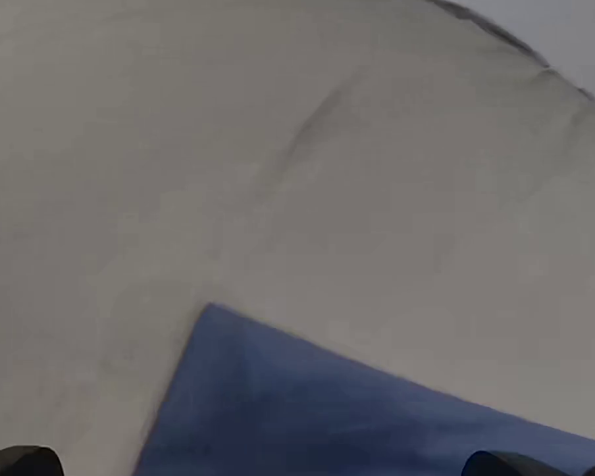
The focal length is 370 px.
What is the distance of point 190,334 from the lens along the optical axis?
130mm

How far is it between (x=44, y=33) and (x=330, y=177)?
282 millimetres

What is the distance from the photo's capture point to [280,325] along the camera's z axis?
5.61 inches

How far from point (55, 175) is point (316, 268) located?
0.135 metres

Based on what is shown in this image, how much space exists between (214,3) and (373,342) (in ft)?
1.224

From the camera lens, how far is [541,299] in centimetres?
19.7

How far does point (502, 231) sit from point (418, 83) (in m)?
0.181

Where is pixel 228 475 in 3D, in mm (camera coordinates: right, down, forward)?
(-21, 76, 103)

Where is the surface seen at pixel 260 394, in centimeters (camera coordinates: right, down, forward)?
(-1.2, 5.5, 12.3)

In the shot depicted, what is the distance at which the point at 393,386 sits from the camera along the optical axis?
5.45 inches

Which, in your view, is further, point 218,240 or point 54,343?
point 218,240

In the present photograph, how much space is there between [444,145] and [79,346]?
26.8 cm

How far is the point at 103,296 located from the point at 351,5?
0.499m

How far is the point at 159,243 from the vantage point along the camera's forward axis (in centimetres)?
15.1

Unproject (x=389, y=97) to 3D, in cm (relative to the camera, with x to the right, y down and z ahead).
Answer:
(7.7, -11.7, 29.3)

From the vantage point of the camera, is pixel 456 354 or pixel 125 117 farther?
pixel 125 117

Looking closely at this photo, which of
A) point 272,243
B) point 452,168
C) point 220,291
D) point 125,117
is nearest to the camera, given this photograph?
point 220,291

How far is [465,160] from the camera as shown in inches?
10.45

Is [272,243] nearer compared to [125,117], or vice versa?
[272,243]

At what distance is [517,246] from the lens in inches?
8.70

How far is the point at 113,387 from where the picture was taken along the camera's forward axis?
0.110 meters

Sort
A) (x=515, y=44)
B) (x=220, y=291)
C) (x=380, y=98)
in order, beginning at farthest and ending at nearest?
(x=515, y=44), (x=380, y=98), (x=220, y=291)

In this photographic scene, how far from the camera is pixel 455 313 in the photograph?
0.560 ft
